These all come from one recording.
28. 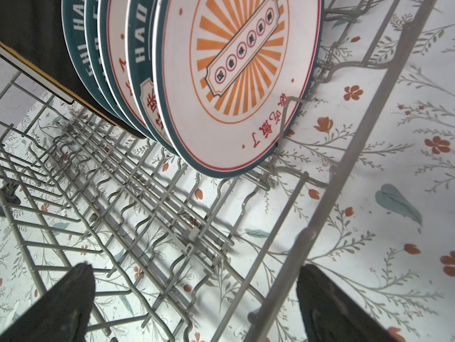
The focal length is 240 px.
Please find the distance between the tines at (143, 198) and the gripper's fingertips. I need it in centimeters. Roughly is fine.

20 cm

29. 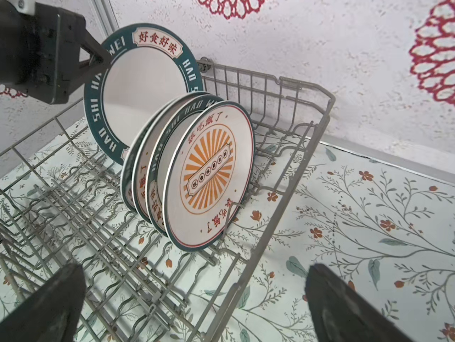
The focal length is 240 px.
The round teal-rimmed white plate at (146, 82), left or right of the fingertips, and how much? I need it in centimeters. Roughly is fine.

6 cm left

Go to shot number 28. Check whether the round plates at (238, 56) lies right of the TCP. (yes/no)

yes

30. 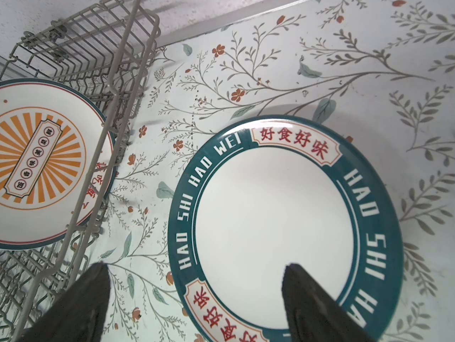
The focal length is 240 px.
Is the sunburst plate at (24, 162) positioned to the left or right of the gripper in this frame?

left

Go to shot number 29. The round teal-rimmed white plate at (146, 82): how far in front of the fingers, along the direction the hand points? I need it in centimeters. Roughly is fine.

26 cm

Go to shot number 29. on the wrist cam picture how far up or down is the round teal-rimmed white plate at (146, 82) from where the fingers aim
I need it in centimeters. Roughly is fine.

1 cm up

